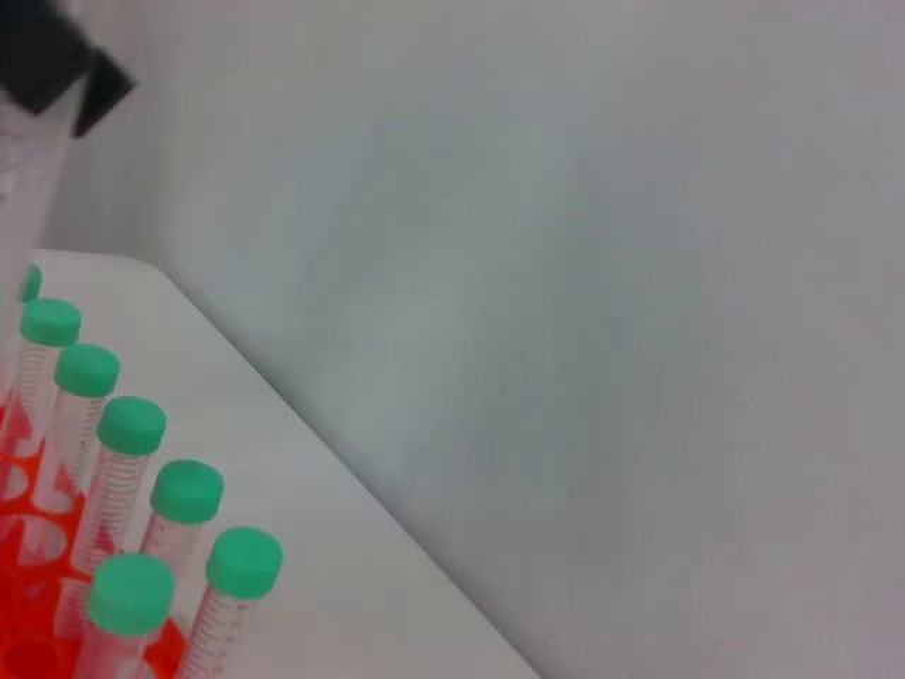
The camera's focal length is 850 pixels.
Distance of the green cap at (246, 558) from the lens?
The camera is 23.4 cm from the green cap at (246, 558).

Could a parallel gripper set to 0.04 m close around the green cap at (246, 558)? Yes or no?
yes

